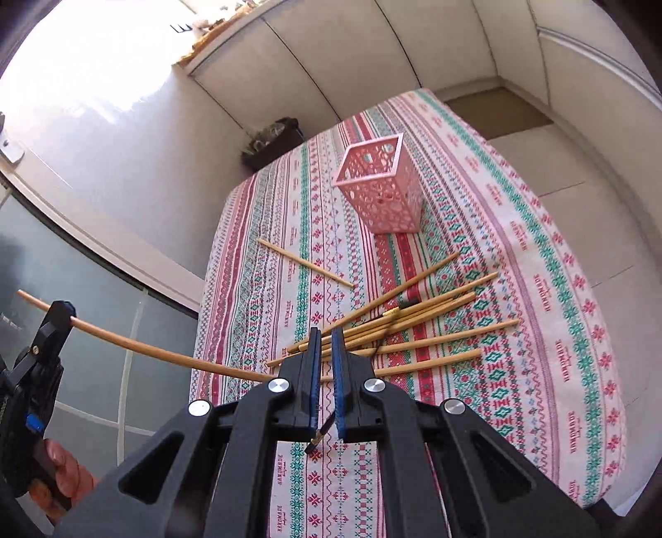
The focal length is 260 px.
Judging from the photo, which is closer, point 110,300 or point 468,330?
point 468,330

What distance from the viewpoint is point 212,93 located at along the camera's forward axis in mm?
825

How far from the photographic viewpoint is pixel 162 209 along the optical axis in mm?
570

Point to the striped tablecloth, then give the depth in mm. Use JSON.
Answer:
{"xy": [537, 331], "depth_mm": 170}

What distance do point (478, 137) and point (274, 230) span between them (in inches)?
15.68

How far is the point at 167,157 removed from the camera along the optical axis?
61.2cm

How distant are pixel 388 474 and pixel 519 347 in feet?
0.676

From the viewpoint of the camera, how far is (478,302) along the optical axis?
21.9 centimetres

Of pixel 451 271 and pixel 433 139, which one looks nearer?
pixel 451 271

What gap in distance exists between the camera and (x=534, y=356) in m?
0.162

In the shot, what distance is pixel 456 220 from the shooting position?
275mm

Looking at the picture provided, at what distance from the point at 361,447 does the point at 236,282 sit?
14.06 inches

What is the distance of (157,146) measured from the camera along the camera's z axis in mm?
574

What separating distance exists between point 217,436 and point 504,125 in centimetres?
107.8

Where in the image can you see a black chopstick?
(318, 438)

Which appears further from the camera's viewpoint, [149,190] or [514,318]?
[149,190]

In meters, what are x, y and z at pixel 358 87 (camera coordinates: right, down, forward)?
(0.133, -0.773, 0.849)

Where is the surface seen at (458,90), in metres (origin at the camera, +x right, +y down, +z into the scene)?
(0.588, -0.814, 0.804)

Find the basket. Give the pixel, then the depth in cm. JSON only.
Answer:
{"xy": [380, 186], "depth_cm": 25.3}

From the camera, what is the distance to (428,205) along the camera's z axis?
0.310 m
